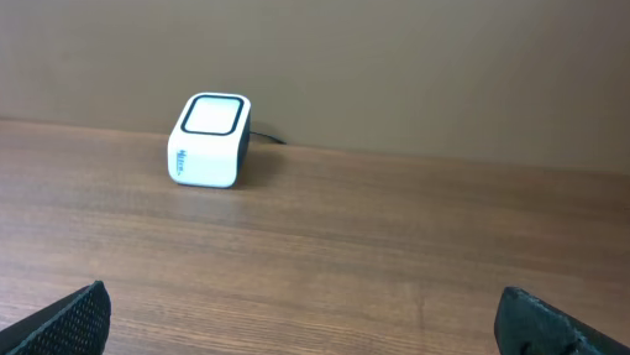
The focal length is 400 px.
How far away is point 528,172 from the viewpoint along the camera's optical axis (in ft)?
1.962

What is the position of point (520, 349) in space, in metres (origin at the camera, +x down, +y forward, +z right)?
(0.036, 0.088, 0.044)

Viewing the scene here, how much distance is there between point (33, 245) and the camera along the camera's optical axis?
0.390 m

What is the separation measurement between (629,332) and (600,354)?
14.31 inches

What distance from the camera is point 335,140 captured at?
632 mm

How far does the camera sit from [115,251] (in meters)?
0.390

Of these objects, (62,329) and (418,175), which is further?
(418,175)

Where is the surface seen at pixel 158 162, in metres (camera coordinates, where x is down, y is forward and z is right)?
(-0.021, 0.559, -0.221)

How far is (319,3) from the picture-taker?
538 millimetres

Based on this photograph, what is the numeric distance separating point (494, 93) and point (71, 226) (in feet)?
1.859

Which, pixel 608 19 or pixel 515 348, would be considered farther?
pixel 608 19

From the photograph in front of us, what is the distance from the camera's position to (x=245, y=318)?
328mm

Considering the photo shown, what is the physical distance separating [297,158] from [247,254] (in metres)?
0.226

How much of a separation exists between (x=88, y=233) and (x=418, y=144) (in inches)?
18.16

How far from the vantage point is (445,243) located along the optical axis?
1.427 ft

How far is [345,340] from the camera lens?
31.6 centimetres

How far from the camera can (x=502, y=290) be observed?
0.377m

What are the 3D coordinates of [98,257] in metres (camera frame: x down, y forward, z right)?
(0.077, 0.381, -0.208)

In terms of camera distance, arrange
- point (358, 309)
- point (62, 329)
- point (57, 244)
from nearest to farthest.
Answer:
1. point (62, 329)
2. point (358, 309)
3. point (57, 244)

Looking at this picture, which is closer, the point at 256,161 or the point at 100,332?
the point at 100,332

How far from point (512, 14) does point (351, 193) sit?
318 millimetres

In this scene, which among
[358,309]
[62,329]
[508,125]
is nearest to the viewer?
[62,329]

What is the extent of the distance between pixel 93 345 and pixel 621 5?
0.659m
